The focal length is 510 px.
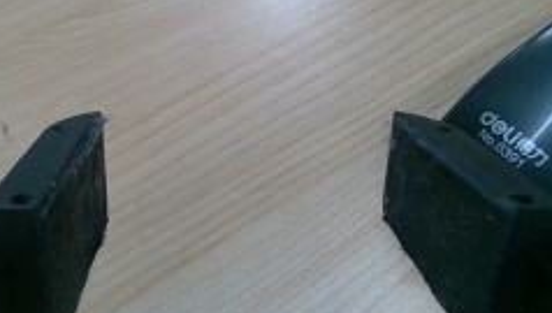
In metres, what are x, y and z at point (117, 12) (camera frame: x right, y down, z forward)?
(-0.094, -0.085, 0.283)

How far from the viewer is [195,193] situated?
0.204m

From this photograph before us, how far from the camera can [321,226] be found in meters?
0.193

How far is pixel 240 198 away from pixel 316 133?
0.147ft

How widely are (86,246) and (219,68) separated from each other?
169 mm

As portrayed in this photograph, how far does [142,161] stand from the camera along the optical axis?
0.707ft

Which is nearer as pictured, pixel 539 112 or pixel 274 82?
pixel 539 112

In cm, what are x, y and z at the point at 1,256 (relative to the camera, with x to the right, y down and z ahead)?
(-4.1, 1.5, 7.1)

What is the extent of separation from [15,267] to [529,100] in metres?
0.139

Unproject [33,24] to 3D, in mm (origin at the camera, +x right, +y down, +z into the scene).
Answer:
(-147, -80, 284)

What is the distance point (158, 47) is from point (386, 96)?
0.118 meters

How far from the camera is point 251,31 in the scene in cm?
26.4

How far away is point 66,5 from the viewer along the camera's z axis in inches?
11.49

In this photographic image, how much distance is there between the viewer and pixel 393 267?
0.598 feet

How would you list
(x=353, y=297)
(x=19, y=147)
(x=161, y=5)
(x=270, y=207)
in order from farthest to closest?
(x=161, y=5) → (x=19, y=147) → (x=270, y=207) → (x=353, y=297)

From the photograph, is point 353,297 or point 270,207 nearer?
point 353,297

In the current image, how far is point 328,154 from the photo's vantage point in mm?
213

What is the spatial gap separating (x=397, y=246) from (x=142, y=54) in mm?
159

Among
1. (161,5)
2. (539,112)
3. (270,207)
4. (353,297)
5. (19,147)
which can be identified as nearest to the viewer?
(539,112)

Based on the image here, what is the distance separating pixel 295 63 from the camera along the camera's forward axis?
246 mm

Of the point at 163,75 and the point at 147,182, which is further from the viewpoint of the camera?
the point at 163,75

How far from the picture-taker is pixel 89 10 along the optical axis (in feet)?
0.944

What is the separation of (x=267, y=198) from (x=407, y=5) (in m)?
0.134
